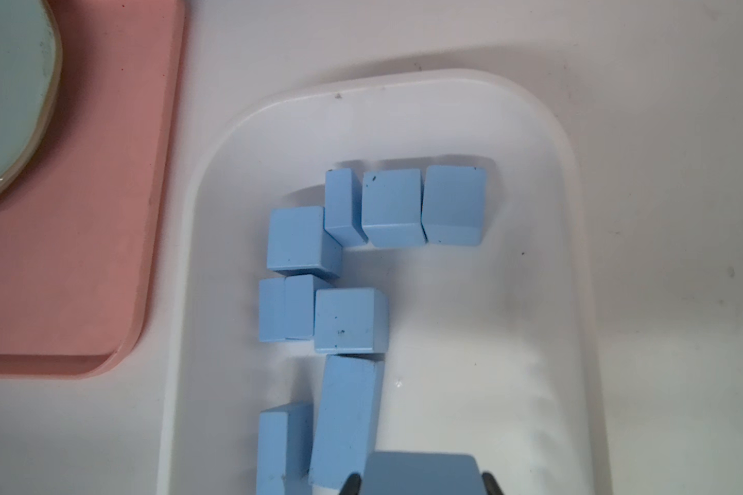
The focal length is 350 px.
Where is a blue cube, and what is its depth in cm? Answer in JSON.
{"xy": [393, 188], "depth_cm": 17.5}
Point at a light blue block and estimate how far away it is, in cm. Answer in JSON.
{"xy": [352, 377], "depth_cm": 17.9}
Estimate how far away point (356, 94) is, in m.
0.152
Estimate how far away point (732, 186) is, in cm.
18.6
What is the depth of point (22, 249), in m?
0.234
